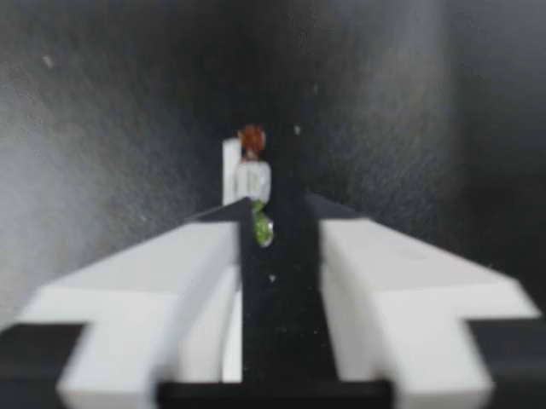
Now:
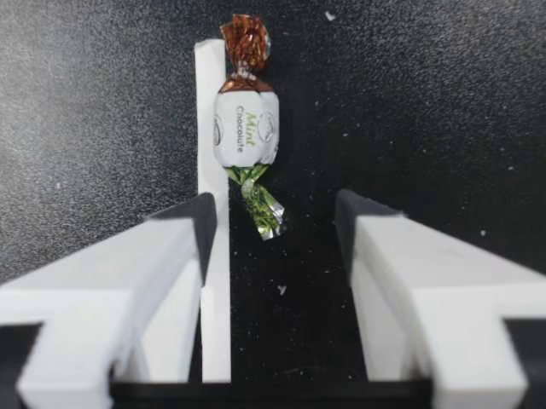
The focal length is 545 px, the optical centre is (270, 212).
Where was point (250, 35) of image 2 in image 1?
[254, 135]
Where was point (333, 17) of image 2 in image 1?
[296, 128]
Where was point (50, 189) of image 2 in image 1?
[139, 219]
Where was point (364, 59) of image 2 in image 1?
[314, 148]
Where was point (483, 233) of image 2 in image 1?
hidden
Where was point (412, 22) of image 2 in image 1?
[339, 130]
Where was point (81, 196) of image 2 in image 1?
[156, 222]
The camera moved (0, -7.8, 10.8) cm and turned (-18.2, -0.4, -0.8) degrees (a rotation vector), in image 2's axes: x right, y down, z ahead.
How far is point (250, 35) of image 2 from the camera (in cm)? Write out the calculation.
Match in image 1: (254, 135)
Lens distortion: small
Without the rotation = (254, 135) rotated by (18.2, 0.4, 0.8) degrees = (259, -57)
Disparity in y = -57 - 35 = -92 px
Pixels from centre = -57 - 212 = -269 px
Depth = (focal length * move down - pixels from centre * move ahead) / disparity = (545 * (-7.8) - (-269) * 10.8) / (-92) = (-4251 - (-2905.2)) / (-92) = -1345.8 / (-92) = 14.6 cm
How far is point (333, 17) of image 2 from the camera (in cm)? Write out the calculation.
Match in image 1: (296, 128)
Lens distortion: small
Without the rotation = (296, 128) rotated by (18.2, 0.4, 0.8) degrees = (305, -65)
Disparity in y = -65 - 17 = -82 px
Pixels from centre = -65 - 212 = -277 px
Depth = (focal length * move down - pixels from centre * move ahead) / disparity = (545 * (-7.8) - (-277) * 10.8) / (-82) = (-4251 - (-2991.6)) / (-82) = -1259.4 / (-82) = 15.4 cm
